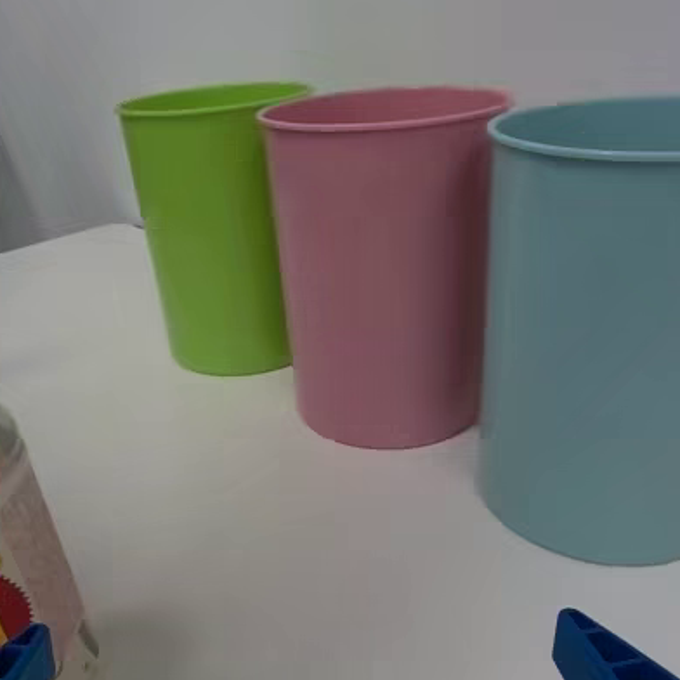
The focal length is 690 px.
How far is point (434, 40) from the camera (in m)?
0.551
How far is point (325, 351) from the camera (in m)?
0.477
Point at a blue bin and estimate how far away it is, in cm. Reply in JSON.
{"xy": [602, 372], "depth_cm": 32.0}
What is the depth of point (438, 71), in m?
0.559
